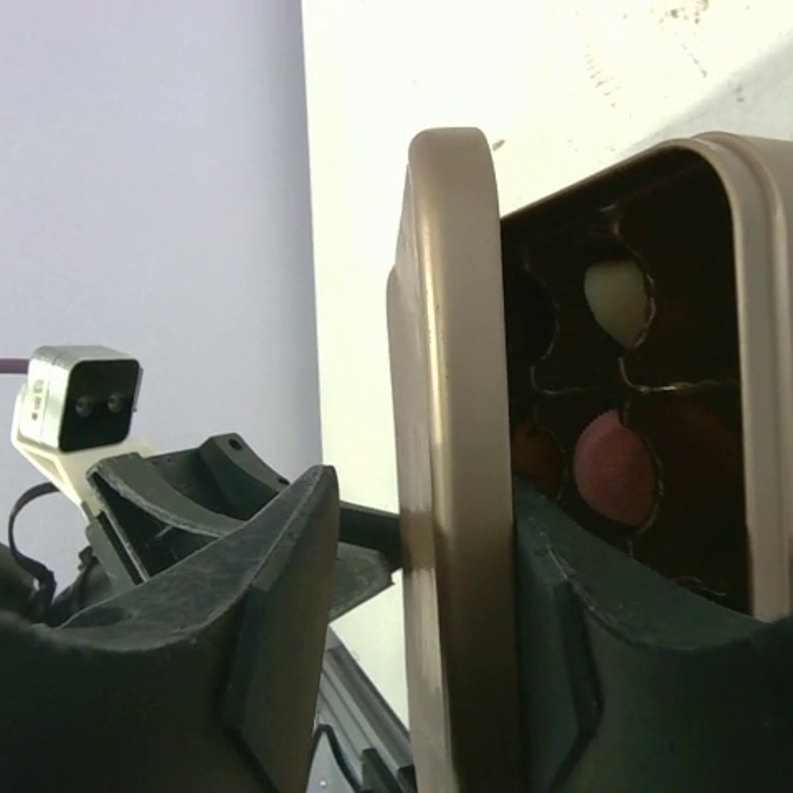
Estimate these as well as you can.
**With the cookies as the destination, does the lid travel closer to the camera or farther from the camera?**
farther

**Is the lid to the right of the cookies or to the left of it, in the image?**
left

